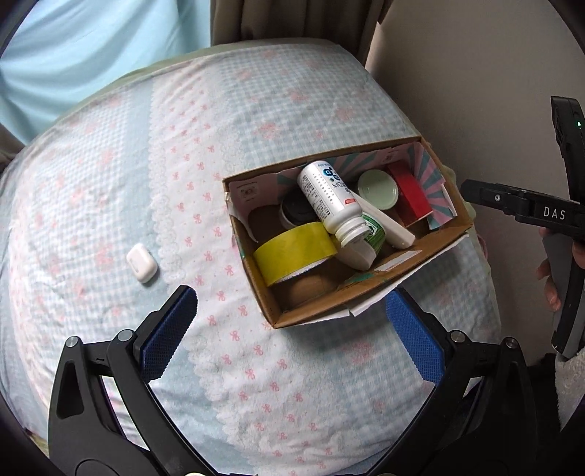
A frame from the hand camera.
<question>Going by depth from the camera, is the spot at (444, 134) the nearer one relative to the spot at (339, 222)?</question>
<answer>No.</answer>
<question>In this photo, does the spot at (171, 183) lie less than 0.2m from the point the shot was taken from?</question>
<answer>No.</answer>
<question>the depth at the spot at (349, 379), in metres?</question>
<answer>~0.265m.</answer>
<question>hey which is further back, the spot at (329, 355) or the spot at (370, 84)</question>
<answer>The spot at (370, 84).</answer>
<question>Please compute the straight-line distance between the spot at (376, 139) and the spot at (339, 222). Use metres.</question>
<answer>~0.269m.</answer>
